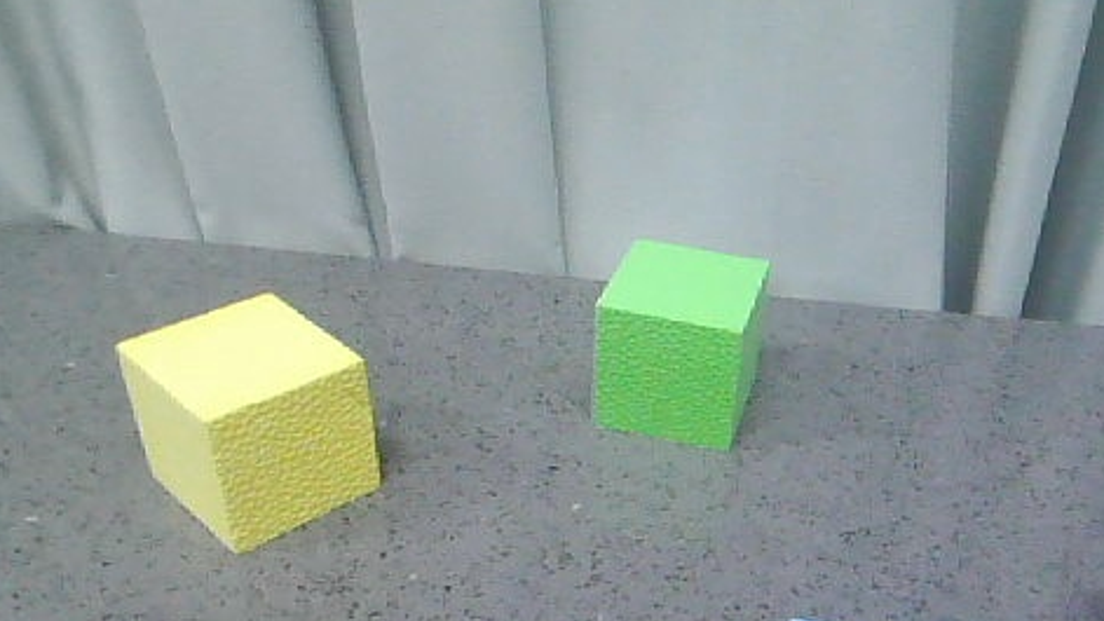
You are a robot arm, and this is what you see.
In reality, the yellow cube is 8.8cm wide.
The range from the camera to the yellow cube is 38.8cm.
